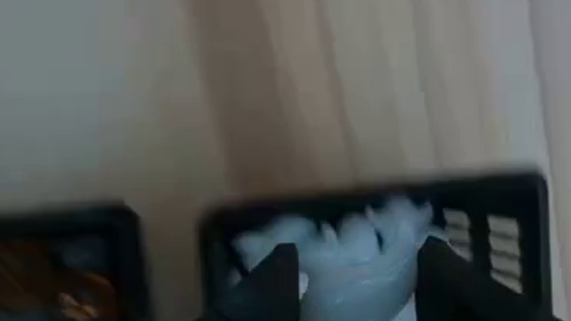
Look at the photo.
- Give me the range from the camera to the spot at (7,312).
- approx. 17.1 centimeters
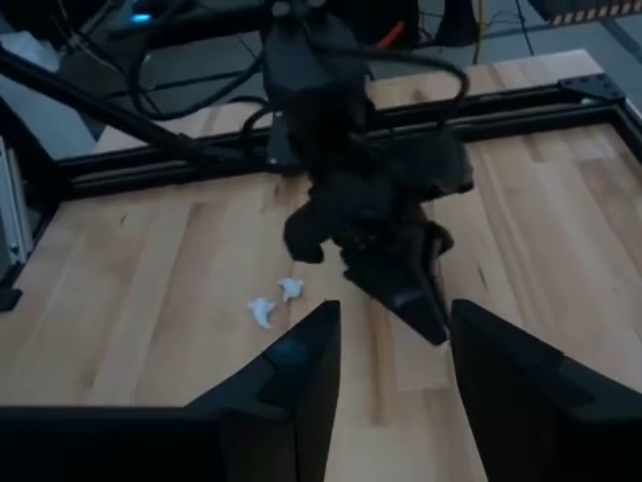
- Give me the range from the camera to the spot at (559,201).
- approx. 44.4 centimeters
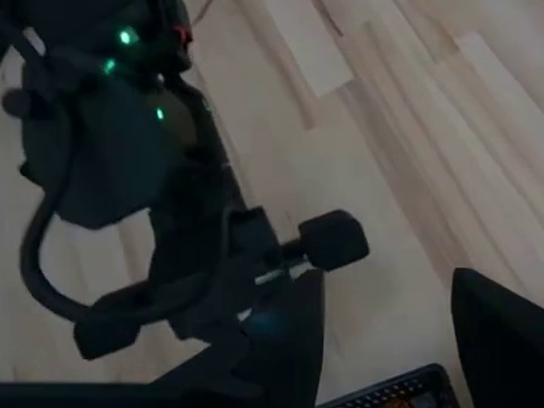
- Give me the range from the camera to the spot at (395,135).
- approx. 40.4 centimeters
